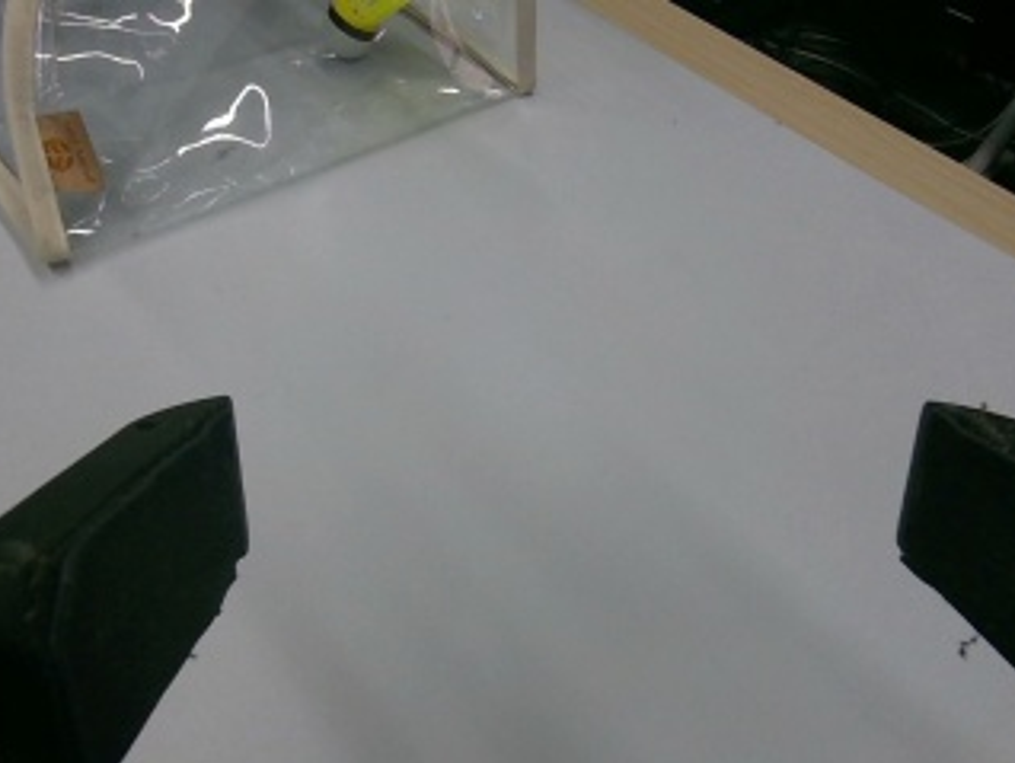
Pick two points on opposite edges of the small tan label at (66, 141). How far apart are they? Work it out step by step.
Physical size ~ 3.0 cm
Edges: (58, 114), (81, 190)
Apparent size = sqrt((81 - 58)**2 + (190 - 114)**2) = 79 px
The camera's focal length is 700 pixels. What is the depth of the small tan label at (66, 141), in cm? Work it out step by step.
Distance = focal length * physical size / apparent size = 700 * 3.0 / 79 = 26.6 cm
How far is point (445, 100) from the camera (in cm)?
36.5
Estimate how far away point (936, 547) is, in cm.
8.5
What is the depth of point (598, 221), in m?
0.319
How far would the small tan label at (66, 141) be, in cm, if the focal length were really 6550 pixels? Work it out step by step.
Distance = focal length * physical size / apparent size = 6550 * 3.0 / 79 = 248.7 cm
